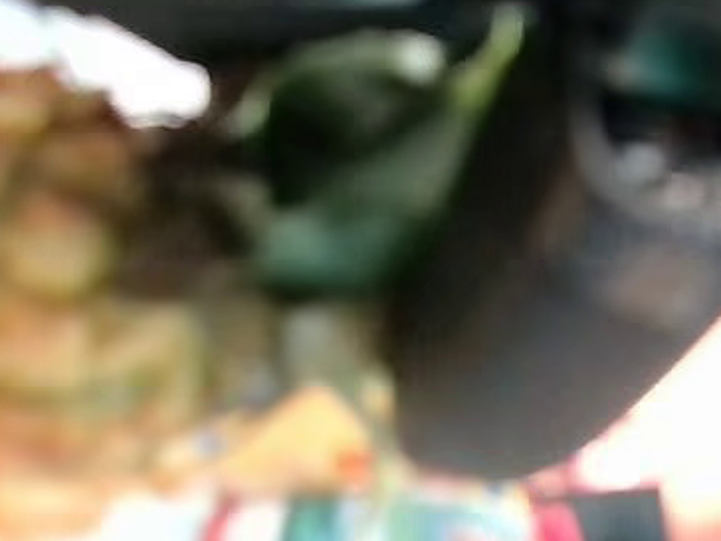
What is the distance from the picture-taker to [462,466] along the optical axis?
0.092 metres

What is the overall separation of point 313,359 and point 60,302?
37 mm

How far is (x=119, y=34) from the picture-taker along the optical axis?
64mm

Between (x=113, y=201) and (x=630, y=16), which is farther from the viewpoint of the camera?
(x=113, y=201)

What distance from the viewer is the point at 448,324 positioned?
0.255 ft

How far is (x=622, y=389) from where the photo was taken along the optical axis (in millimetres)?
70

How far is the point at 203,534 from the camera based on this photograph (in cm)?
32.8

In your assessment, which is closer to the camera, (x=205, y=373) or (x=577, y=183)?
(x=577, y=183)

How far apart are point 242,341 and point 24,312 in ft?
0.098

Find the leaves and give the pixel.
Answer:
(355, 149)

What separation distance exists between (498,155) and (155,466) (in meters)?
0.070

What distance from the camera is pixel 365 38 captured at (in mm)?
70

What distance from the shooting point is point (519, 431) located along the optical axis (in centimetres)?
8.1

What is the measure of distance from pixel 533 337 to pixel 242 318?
0.044 m

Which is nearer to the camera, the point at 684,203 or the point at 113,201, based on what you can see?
the point at 684,203

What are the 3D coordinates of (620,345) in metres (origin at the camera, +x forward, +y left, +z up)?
(0.064, -0.028, -0.008)

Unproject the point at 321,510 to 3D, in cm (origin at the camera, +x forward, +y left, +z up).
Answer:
(30.4, 1.9, -11.9)

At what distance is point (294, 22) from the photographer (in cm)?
6.4
